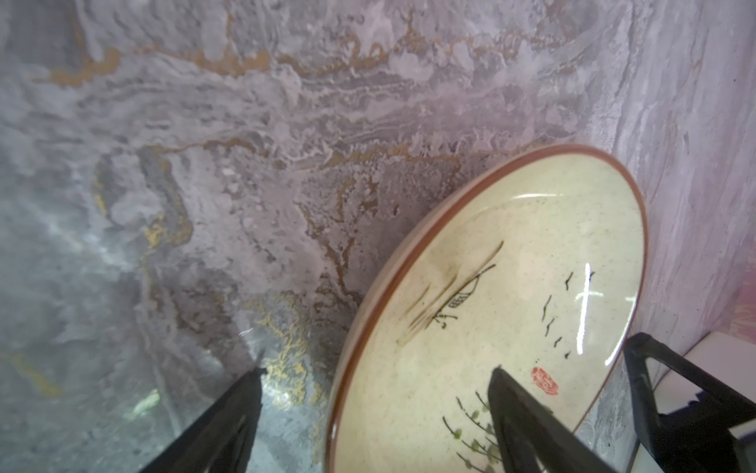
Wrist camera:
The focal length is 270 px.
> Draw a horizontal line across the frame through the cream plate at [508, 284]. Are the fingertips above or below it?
Below.
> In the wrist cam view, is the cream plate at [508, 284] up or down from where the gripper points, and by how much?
0.5 cm up.
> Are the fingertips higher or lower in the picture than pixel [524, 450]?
Higher.
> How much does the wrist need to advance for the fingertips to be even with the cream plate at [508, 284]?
About 4.7 cm.
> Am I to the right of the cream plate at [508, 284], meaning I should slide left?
No.
